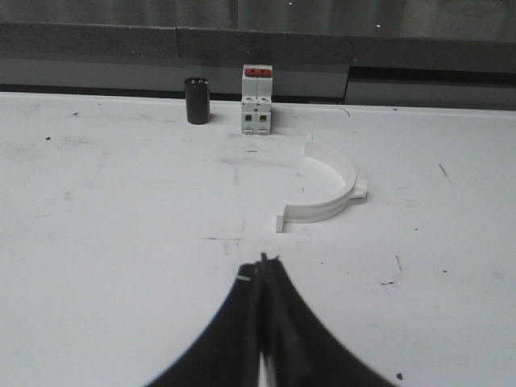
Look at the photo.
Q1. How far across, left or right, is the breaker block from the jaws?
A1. 0.4 cm left

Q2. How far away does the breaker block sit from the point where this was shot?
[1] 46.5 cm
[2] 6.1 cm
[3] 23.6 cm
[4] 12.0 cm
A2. 1

